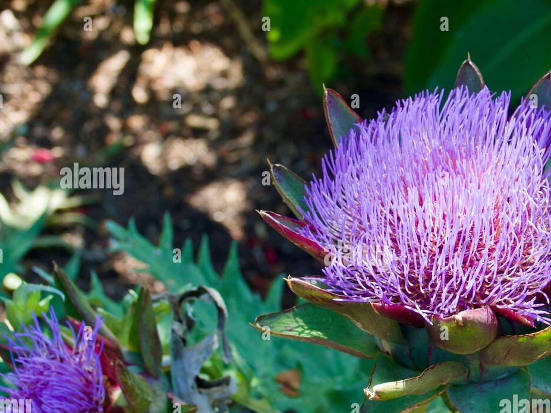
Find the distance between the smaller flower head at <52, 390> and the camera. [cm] I'd estimate 48.1 centimetres.
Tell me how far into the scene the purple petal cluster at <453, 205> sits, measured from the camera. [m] About 0.437 metres from the camera.
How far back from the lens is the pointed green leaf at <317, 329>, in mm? Looks like 449 millimetres.
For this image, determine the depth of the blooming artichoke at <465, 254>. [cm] It's roughly 43.4 centimetres from the lens.
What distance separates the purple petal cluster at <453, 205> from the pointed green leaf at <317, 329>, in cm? My estimate is 6.9 centimetres.
